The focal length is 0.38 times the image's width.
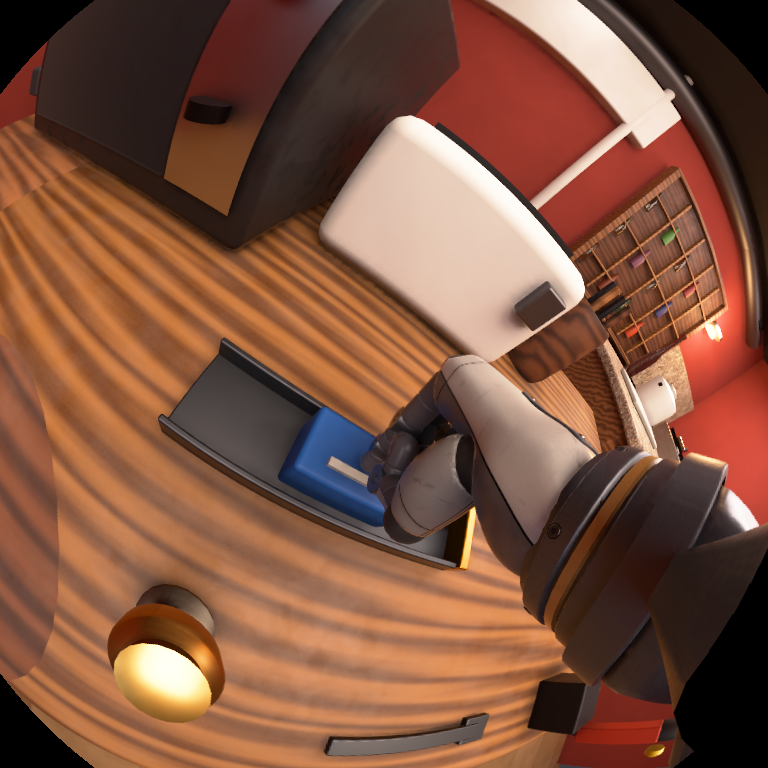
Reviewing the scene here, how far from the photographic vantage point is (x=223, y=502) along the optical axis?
0.566 feet

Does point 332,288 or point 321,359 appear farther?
point 332,288

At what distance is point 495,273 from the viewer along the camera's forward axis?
0.324 m

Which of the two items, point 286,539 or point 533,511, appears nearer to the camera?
point 533,511

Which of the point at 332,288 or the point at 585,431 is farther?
the point at 585,431

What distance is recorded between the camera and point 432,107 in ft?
3.692

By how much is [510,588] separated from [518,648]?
0.320ft

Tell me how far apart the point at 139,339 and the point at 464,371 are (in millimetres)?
247

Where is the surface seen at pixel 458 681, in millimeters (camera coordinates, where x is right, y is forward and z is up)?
(78, 180, -311)

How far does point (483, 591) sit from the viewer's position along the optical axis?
0.842 feet

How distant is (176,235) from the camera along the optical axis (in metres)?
0.238

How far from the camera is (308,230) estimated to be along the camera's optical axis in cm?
37.4

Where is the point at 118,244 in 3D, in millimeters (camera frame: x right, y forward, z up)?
(-281, 188, 148)

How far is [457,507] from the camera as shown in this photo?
3.73 inches

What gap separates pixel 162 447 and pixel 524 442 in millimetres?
219

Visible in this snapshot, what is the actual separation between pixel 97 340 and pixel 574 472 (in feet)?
1.005

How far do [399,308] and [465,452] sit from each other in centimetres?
33.7

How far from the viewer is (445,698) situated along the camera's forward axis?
163 millimetres

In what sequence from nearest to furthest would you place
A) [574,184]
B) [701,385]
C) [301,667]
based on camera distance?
1. [301,667]
2. [574,184]
3. [701,385]

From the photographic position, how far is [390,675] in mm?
160

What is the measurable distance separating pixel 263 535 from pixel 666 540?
0.719 feet

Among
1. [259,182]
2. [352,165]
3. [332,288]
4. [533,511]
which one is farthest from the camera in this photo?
[352,165]

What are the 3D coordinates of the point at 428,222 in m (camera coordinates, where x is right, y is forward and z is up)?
(0.052, 0.301, 0.189)
